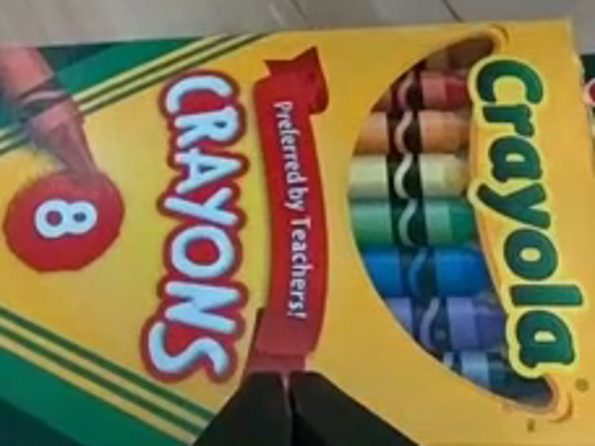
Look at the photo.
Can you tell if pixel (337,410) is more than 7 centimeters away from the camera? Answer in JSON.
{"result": true}

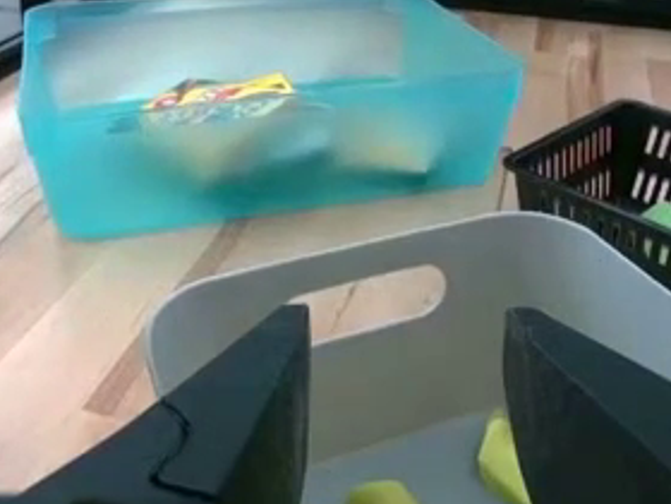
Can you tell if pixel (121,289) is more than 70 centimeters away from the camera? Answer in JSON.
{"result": false}

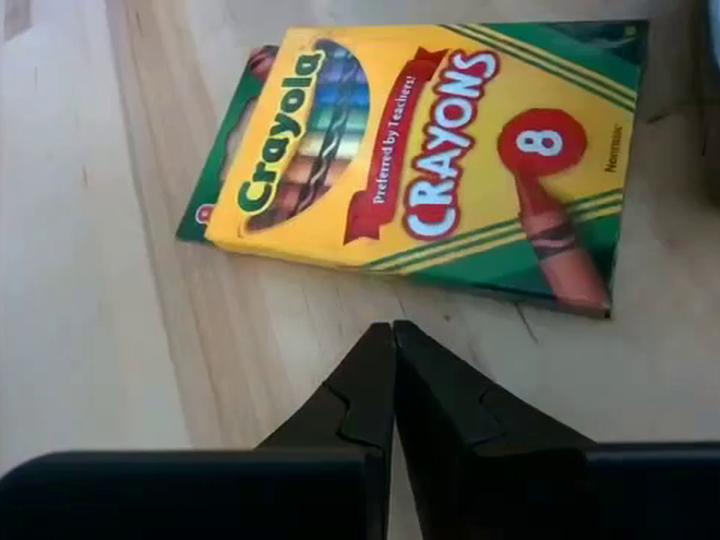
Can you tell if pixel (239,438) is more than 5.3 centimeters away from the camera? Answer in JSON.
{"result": true}

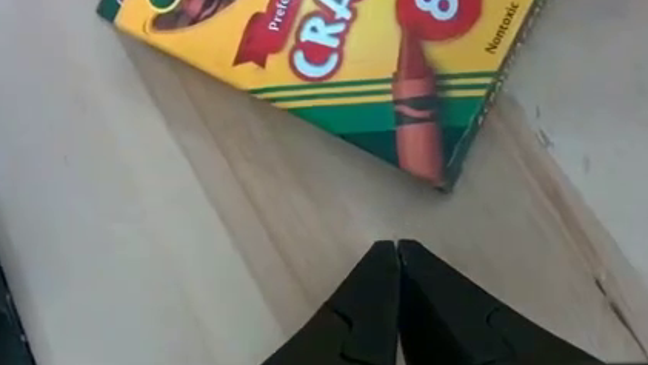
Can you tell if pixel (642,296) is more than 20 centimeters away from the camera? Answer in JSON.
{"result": false}

